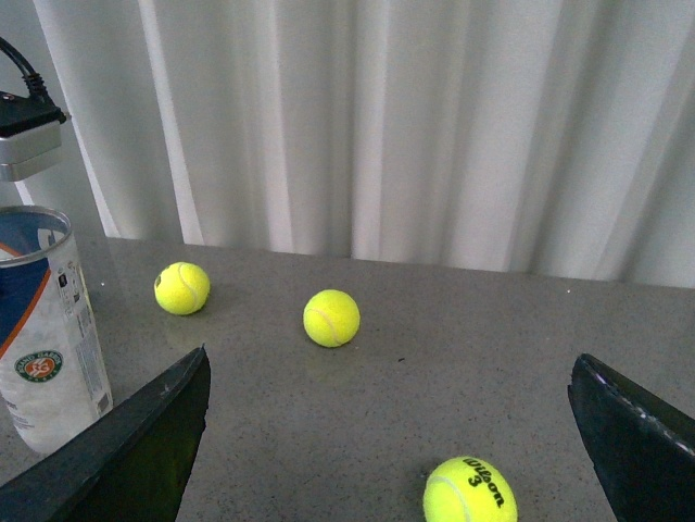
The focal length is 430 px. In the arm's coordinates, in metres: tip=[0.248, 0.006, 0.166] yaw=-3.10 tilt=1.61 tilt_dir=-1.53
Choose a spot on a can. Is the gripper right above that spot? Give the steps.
Can: pixel (43, 337)
Spot straight below the gripper: below the image
Offset right in the image: about -0.231 m
Offset up in the image: about 0.170 m
Image right, in the arm's axes = (cos(yaw), sin(yaw)) = (cos(-3.10), sin(-3.10)) = (-0.999, -0.042)
Image up, in the arm's axes = (-sin(yaw), cos(yaw)) = (0.042, -0.999)
Move = offset right * image right + offset up * image up = -0.231 * (-0.999, -0.042) + 0.170 * (0.042, -0.999) = (0.238, -0.160) m
Goal = tip + move = (0.248, 0.006) + (0.238, -0.160) = (0.486, -0.154) m
Distance to move = sqrt(0.238^2 + (-0.160)^2) = 0.287 m
Lined up (within 0.02 m)? 0.287 >= 0.02, so no
